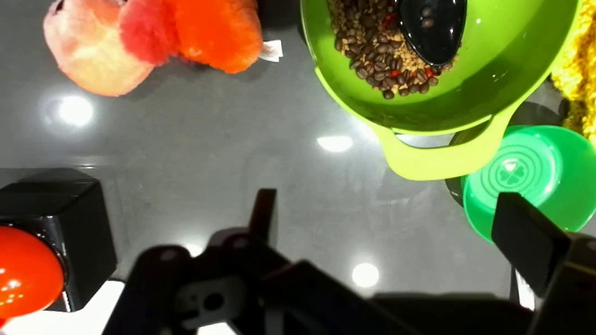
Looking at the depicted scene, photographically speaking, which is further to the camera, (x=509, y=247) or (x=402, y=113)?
(x=402, y=113)

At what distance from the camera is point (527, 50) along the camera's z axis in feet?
0.971

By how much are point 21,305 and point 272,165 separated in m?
0.248

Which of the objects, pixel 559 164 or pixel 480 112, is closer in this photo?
pixel 480 112

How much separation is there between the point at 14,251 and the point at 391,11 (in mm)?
374

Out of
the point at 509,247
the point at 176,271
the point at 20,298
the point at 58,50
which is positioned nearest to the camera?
the point at 176,271

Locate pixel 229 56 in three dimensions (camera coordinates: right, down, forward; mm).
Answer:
(-52, -85, 311)

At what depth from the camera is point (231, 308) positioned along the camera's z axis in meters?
0.116

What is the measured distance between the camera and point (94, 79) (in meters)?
0.329

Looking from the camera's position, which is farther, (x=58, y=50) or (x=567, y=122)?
(x=567, y=122)

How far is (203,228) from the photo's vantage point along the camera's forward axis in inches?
17.44

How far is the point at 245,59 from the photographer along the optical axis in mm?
317

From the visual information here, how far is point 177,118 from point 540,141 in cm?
34.8

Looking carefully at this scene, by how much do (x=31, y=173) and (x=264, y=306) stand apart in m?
0.430

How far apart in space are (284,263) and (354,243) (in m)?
0.342

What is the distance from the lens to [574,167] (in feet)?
1.192

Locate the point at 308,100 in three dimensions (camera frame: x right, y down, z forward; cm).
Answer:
(1.0, -6.3, 38.2)

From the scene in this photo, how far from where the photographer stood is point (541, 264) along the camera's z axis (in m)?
0.127

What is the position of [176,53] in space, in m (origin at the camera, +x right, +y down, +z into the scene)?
(-0.092, -0.086, 0.309)

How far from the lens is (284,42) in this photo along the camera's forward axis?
36.4 cm

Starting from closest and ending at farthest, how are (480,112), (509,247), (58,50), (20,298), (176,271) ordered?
(176,271) → (509,247) → (480,112) → (58,50) → (20,298)

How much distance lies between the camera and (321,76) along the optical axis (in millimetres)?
284

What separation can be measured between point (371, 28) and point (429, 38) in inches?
1.88
